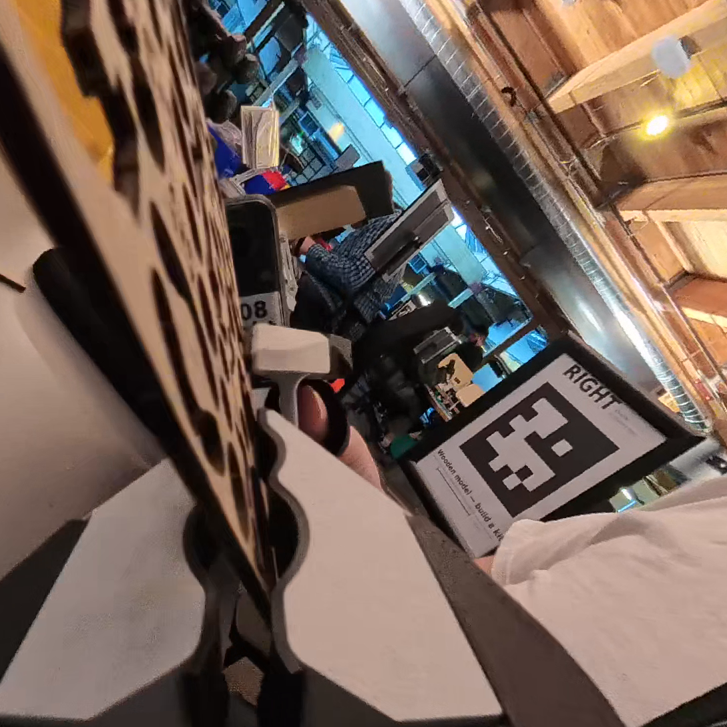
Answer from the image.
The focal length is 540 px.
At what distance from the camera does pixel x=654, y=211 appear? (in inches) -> Its depth is about 221.2 in.
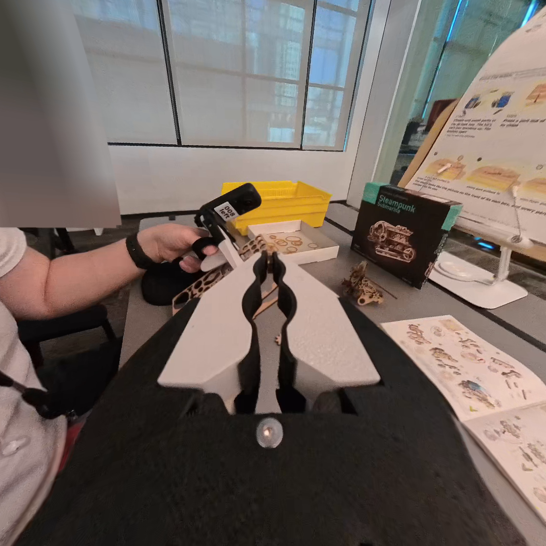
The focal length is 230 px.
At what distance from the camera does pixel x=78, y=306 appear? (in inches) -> Its depth is about 15.5 in.
